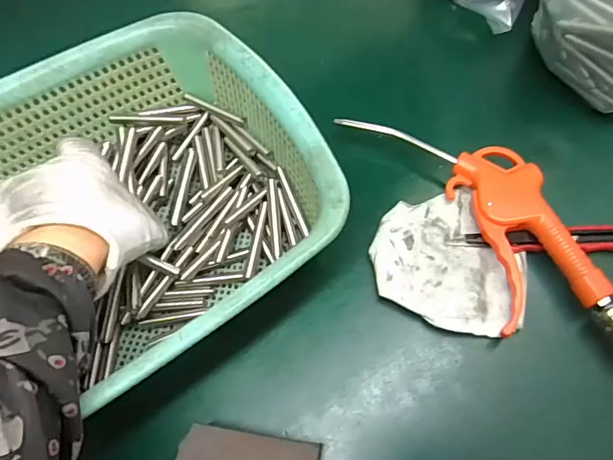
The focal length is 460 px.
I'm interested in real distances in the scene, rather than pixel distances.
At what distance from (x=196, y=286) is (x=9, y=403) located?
14.3 cm

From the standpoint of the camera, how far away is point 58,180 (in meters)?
0.31

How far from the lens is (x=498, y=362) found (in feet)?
0.97

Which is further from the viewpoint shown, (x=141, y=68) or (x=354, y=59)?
(x=354, y=59)

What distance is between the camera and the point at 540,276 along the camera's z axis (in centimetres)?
31.1

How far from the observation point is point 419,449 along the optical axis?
285 millimetres

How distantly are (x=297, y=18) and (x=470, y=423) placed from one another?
2.090 ft

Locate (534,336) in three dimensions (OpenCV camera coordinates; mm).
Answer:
(160, 75, 299)

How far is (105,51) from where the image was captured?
0.35 metres

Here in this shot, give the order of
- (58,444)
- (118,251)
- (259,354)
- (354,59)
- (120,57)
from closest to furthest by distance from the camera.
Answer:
1. (58,444)
2. (118,251)
3. (259,354)
4. (120,57)
5. (354,59)

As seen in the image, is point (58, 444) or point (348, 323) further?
point (348, 323)

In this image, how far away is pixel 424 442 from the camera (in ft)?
0.94

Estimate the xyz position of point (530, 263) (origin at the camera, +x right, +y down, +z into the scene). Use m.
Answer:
(0.164, 0.025, 0.315)

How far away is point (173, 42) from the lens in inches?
14.25

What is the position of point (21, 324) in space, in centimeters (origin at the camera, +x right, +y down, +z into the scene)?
(-11.8, 4.1, 22.4)

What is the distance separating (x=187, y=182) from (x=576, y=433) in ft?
1.06

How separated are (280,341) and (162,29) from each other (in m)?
0.23

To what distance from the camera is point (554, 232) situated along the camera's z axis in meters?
0.30

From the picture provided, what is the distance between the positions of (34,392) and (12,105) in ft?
0.71

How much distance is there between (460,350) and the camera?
30.3cm

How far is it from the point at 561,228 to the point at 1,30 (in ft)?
2.32

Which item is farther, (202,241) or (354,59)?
(354,59)

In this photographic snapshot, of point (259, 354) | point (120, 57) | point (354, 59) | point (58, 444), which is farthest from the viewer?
point (354, 59)
